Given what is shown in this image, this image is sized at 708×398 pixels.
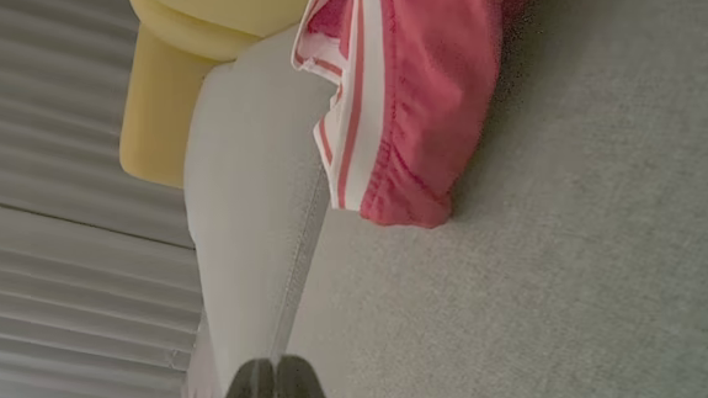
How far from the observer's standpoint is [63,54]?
11.420 feet

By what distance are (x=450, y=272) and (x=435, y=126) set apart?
57 mm

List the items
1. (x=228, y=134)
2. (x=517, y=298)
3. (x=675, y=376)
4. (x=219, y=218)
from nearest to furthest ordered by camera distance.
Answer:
1. (x=675, y=376)
2. (x=517, y=298)
3. (x=219, y=218)
4. (x=228, y=134)

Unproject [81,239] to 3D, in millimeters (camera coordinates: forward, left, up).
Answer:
(3609, 1685, -228)

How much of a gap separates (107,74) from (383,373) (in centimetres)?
369.6

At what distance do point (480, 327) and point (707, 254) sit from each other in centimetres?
8.0

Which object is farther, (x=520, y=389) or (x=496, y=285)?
(x=496, y=285)

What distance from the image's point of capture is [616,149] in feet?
0.617

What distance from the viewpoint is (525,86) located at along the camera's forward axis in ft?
0.774

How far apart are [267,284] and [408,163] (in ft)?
1.603

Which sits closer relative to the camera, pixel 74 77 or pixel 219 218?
pixel 219 218

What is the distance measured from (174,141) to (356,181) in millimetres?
2794

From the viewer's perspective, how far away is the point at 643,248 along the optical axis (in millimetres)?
169

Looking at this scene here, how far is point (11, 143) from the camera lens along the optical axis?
3.435m

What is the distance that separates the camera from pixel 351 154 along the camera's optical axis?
24.2cm

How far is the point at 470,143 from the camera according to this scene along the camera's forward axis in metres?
0.235

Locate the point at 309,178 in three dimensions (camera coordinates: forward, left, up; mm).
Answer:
(662, 48, 22)

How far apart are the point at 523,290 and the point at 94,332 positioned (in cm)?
397.1

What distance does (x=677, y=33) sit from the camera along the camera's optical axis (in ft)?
0.598

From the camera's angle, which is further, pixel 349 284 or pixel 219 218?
pixel 219 218

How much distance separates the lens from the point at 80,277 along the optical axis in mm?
3627

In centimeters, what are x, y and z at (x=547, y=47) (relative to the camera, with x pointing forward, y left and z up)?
(23.1, -6.4, 5.0)

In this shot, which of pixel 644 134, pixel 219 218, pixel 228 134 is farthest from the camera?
pixel 228 134
